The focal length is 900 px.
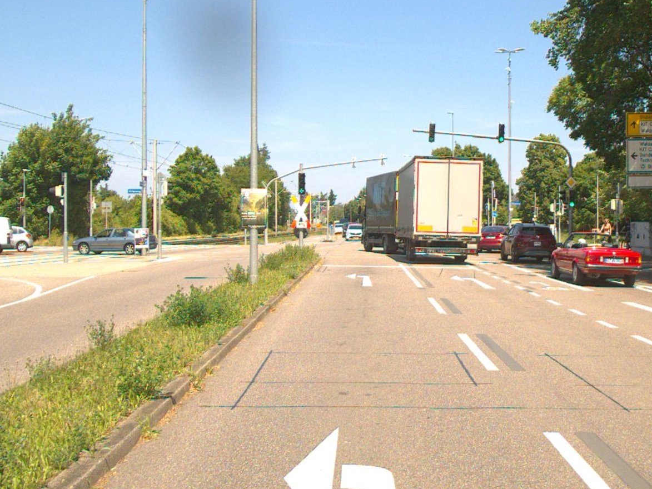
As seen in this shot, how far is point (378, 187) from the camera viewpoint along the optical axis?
45007mm

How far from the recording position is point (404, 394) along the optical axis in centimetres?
819

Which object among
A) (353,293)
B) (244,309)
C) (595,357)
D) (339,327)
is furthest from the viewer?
(353,293)

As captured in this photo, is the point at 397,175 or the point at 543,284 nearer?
the point at 543,284

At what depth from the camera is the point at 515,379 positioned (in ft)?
29.1

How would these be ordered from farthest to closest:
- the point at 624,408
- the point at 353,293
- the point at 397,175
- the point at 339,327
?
the point at 397,175 > the point at 353,293 > the point at 339,327 > the point at 624,408

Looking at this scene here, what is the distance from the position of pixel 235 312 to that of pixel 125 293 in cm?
727

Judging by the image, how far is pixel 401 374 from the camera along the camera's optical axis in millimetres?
9139

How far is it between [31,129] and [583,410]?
6686 cm

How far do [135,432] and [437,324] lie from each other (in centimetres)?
804

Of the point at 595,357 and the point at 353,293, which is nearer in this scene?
the point at 595,357

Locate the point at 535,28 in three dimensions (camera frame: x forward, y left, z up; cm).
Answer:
(3102, -736, 726)

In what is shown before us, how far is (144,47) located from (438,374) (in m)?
36.6

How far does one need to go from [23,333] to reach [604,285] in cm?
1535

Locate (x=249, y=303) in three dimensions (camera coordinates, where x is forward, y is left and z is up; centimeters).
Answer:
(1506, 126, -93)

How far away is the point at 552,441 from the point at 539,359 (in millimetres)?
4088

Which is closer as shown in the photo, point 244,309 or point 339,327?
point 339,327

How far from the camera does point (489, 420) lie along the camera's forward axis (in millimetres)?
7165

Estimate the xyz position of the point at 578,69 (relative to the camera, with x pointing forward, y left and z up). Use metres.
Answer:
(31.61, -9.06, 5.99)

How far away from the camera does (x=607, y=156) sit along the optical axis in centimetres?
4003

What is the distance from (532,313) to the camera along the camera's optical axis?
15626 millimetres

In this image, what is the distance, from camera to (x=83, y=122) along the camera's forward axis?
244 feet

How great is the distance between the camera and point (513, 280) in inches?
953
